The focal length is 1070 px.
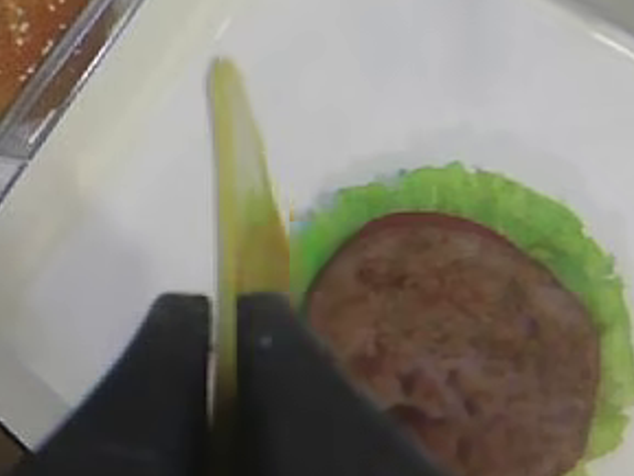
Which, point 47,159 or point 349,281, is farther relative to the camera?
point 47,159

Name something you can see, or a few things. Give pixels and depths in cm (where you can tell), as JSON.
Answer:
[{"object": "hamburger", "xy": [461, 349], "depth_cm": 32.9}, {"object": "cheese", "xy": [244, 209]}, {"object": "ruffled lettuce", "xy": [578, 248], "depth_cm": 34.2}]

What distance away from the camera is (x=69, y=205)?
412mm

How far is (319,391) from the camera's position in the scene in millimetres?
94

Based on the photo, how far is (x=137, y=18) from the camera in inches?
15.42

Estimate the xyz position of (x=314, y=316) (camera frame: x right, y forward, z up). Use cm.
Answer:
(-0.1, 34.1, -2.5)

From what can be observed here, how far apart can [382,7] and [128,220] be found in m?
0.12

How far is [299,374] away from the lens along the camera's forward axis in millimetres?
97

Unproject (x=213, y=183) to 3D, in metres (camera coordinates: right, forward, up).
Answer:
(-0.039, 0.401, 0.021)

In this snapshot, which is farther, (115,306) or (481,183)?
(115,306)

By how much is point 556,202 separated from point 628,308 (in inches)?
1.76

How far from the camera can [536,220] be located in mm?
347

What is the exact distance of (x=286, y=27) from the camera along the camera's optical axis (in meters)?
0.40

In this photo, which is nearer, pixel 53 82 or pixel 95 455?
pixel 95 455

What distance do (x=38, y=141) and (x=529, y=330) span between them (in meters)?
0.19

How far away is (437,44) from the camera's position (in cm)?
38.6

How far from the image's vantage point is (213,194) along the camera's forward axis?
1.311ft

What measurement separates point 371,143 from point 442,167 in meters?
0.03
